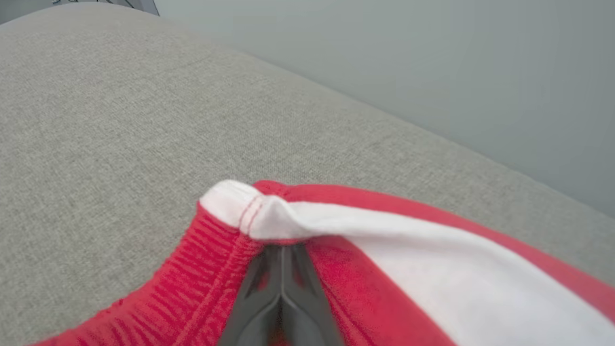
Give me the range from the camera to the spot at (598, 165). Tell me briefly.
Looks like 35.3 centimeters.

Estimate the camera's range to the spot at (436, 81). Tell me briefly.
43.1 centimeters or so.

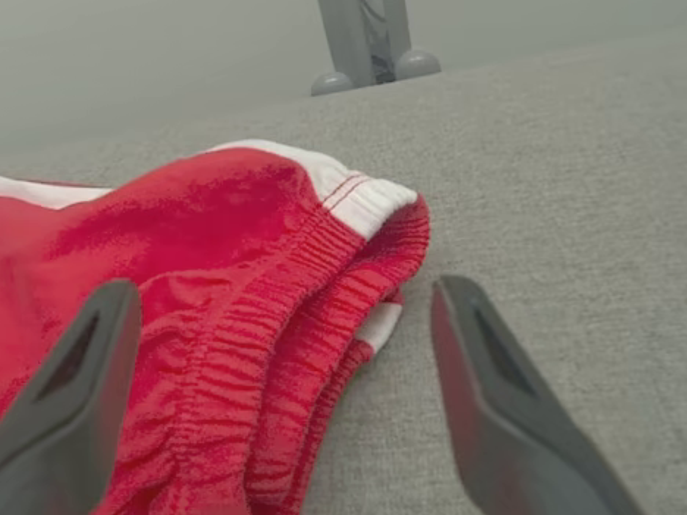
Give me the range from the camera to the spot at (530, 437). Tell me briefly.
Looks like 8.1 centimeters.

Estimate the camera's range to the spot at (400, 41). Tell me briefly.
63.2 centimeters or so.

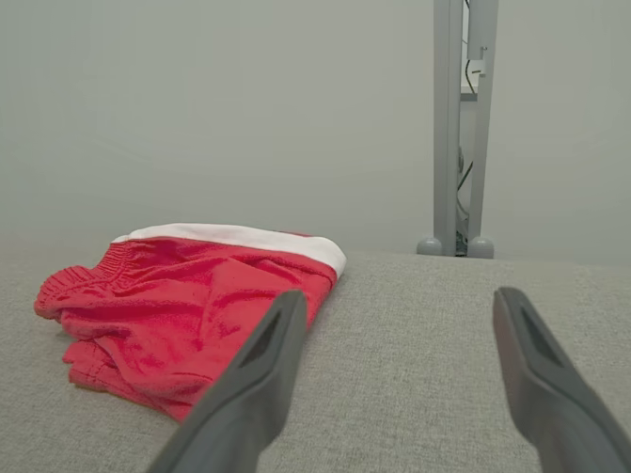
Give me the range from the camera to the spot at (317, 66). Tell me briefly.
Looks like 62.1 centimeters.

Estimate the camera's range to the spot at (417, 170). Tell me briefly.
64.2 centimeters or so.

